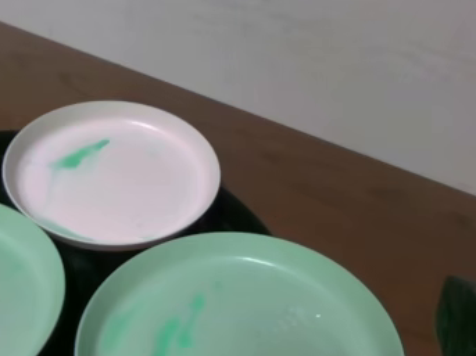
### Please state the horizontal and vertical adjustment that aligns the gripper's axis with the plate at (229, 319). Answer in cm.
It's 1.5cm to the right and 15.5cm down.

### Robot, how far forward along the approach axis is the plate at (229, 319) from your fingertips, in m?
Approx. 0.154m.

